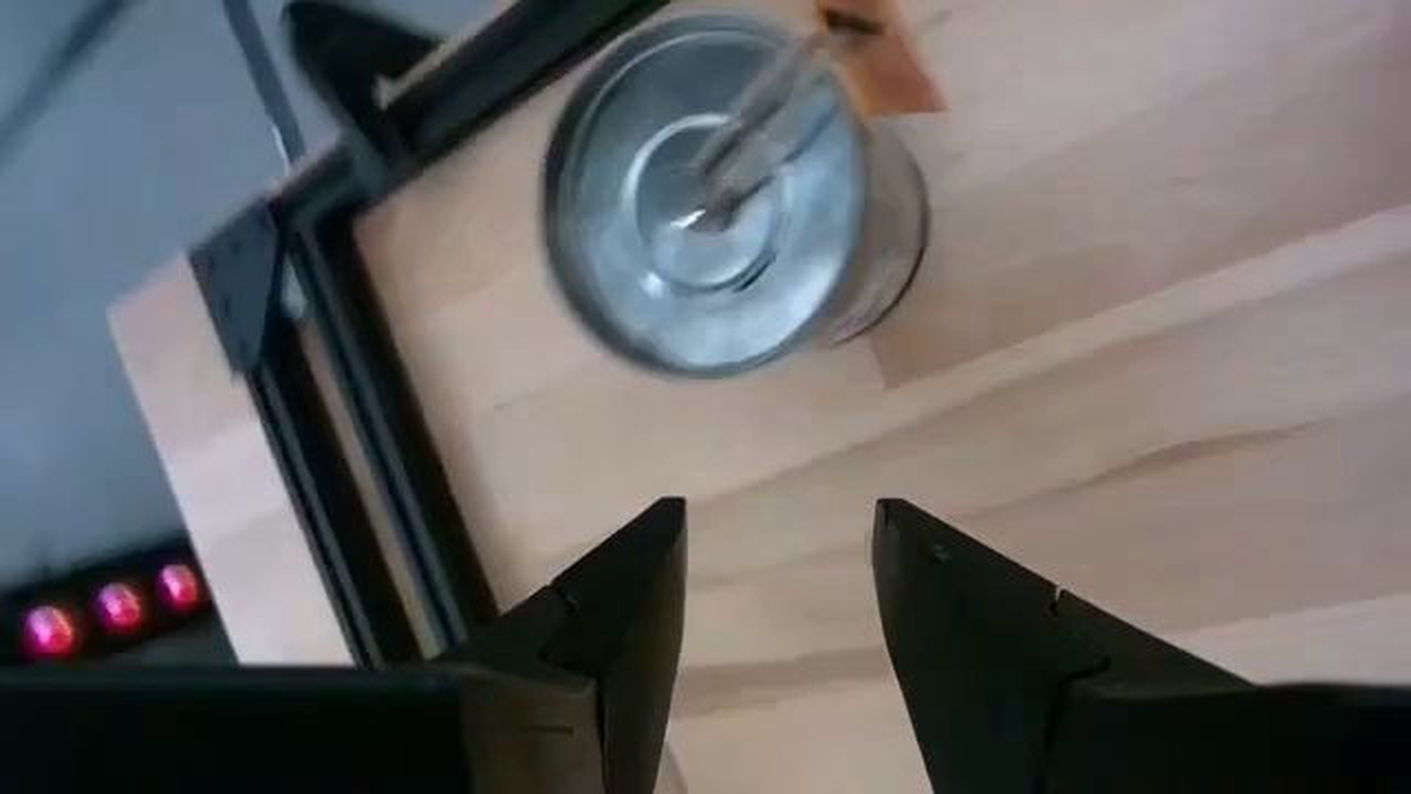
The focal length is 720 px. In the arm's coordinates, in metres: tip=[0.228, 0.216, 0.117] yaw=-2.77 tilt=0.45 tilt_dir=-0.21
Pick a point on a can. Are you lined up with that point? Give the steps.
Can: pixel (728, 197)
Where the gripper would land: (898, 421)
Offset right in the picture ≈ -0.028 m
Offset up in the picture ≈ 0.060 m
Picture right, in the arm's axes = (cos(yaw), sin(yaw)) = (cos(-2.77), sin(-2.77)) = (-0.932, -0.363)
Picture up, in the arm's axes = (-sin(yaw), cos(yaw)) = (0.363, -0.932)
Move = offset right * picture right + offset up * picture up = -0.028 * (-0.932, -0.363) + 0.060 * (0.363, -0.932) = (0.048, -0.046) m
Target = tip + move = (0.228, 0.216) + (0.048, -0.046) = (0.276, 0.170) m
Length of the move = sqrt(0.048^2 + (-0.046)^2) = 0.066 m
Lined up (within 0.02 m)? 0.066 >= 0.02, so no
